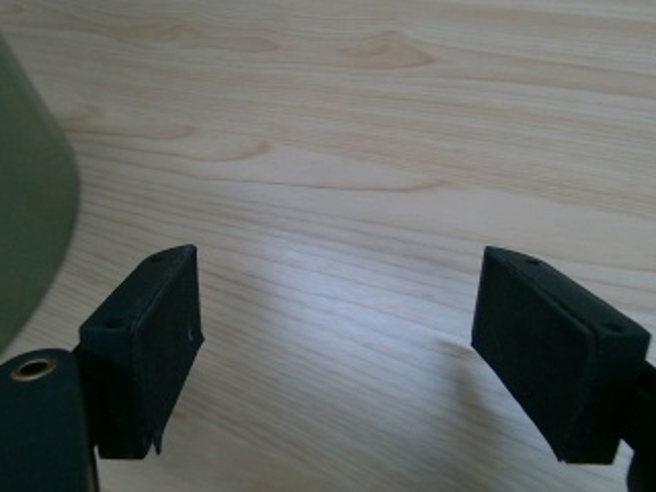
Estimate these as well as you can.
Input: From the camera, how far is the surface at column 326, row 146 in mm? Answer in JSON.
Output: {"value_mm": 162}
Input: Which is nearer in depth, the surface at column 132, row 181 or the surface at column 42, row 167? Answer in JSON.
Output: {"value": "surface at column 42, row 167"}
Input: Estimate the distance between the camera and the surface at column 609, row 281. Give it in mm. Answer in JSON.
Output: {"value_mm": 127}
Input: Is the surface at column 540, row 210 out past 300 mm from the camera? Answer in JSON.
Output: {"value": false}
